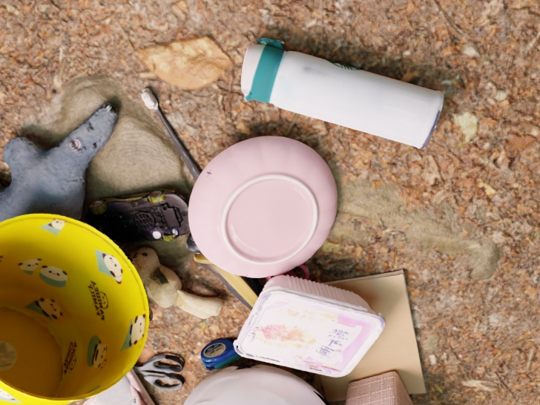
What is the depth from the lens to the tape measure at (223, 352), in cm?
100.1
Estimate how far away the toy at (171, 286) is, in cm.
95.3
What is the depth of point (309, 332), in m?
0.878
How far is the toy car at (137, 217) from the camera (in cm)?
90.9
